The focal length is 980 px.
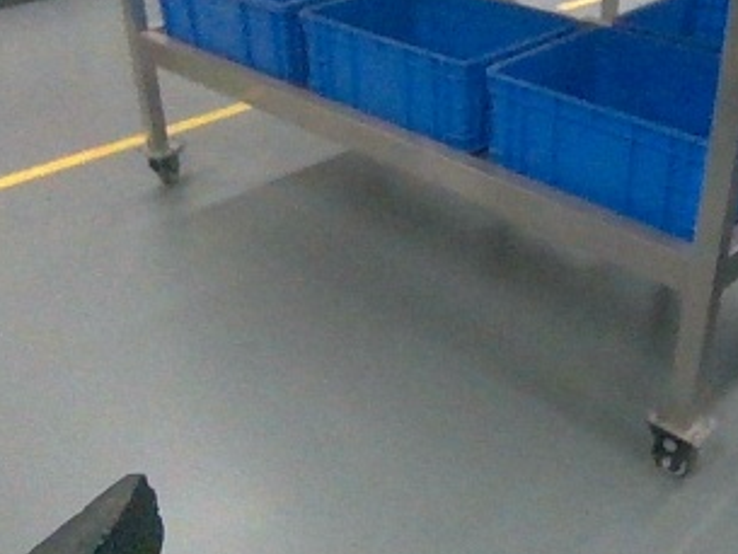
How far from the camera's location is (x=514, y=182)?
1.533 meters

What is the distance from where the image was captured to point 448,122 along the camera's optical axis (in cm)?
163.3

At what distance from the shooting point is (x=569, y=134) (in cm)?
144.9

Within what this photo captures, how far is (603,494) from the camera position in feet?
4.853

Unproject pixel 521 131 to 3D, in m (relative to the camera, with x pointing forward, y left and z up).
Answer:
(1.525, -0.241, 0.229)

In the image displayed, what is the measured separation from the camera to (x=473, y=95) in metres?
1.580

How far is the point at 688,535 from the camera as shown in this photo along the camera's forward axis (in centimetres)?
139.4

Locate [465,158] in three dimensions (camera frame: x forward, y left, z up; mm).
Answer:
(1616, -162, 197)

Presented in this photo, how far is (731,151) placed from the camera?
1.202m

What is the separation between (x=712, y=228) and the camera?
126.6cm

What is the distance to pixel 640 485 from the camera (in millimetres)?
1488
